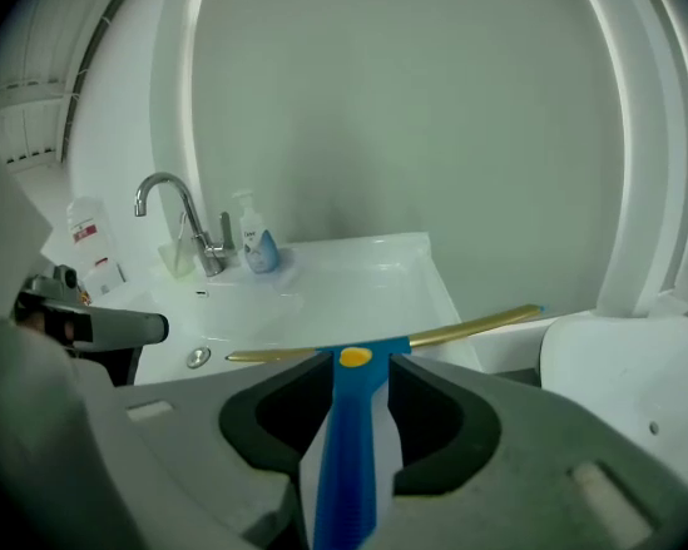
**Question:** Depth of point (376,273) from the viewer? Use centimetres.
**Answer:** Around 35.5 cm

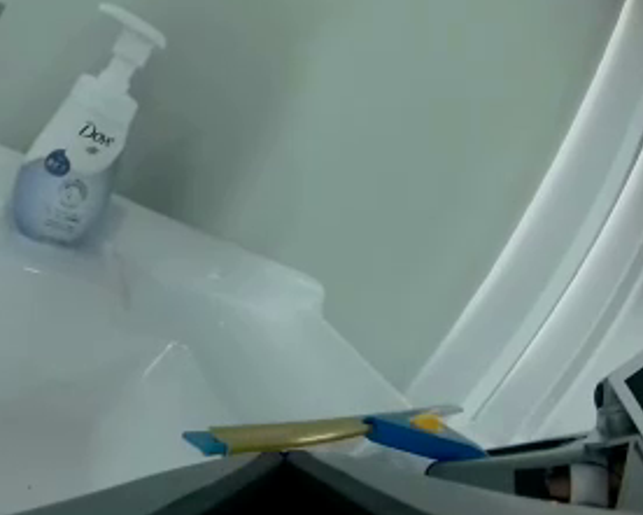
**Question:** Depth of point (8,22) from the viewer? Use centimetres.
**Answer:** Around 25.4 cm

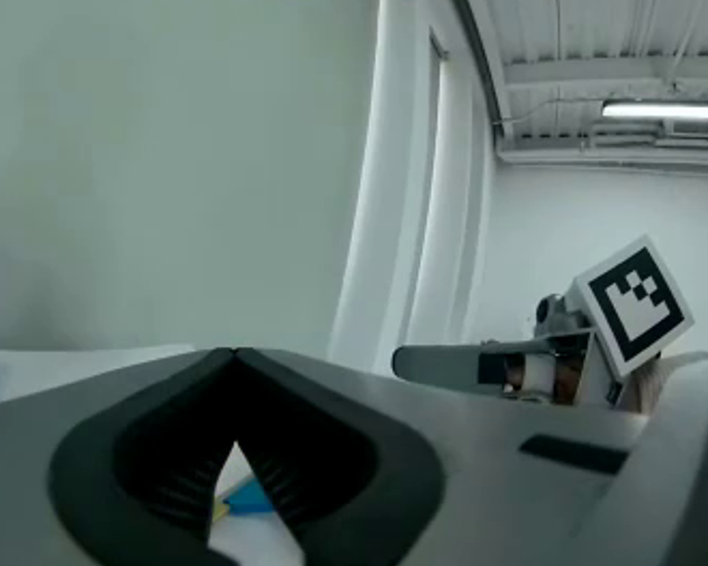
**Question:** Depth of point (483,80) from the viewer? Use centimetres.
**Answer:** Around 250.9 cm

